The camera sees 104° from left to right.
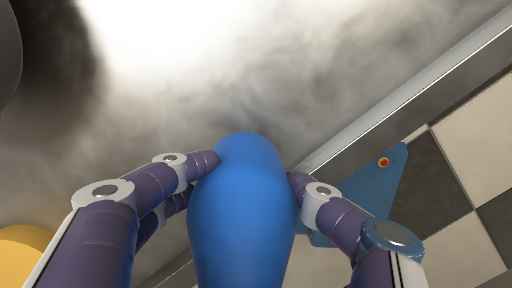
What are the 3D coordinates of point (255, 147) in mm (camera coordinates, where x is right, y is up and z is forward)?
(0, -2, 140)

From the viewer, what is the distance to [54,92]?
0.184 m

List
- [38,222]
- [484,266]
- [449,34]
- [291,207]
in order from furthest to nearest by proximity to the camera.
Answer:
[484,266], [38,222], [449,34], [291,207]

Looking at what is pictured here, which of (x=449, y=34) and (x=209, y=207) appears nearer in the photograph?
(x=209, y=207)

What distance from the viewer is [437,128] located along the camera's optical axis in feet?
3.761

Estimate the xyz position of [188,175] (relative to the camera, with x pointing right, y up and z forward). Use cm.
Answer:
(-3.4, -1.6, 10.2)

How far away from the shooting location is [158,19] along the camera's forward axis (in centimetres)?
16.9

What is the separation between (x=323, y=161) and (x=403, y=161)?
1.035 meters

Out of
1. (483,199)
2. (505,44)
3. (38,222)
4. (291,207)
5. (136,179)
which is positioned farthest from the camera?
(483,199)

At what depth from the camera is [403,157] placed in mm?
974

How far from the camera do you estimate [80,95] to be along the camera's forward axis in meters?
0.185

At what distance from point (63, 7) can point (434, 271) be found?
7.497ft

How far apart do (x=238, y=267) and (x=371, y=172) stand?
39.44 inches

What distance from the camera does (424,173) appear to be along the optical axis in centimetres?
123.6

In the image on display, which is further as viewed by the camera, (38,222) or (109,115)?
(38,222)

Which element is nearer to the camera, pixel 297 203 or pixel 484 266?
pixel 297 203

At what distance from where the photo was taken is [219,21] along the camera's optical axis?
17.1 cm

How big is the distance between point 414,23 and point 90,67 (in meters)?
0.291

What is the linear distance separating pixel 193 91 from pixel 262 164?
0.114 meters

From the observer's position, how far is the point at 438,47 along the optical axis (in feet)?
0.610

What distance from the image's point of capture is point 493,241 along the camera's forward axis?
144.4 centimetres

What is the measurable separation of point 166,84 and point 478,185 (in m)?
1.891

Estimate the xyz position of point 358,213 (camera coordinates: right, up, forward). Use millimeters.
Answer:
(44, -30, 86)
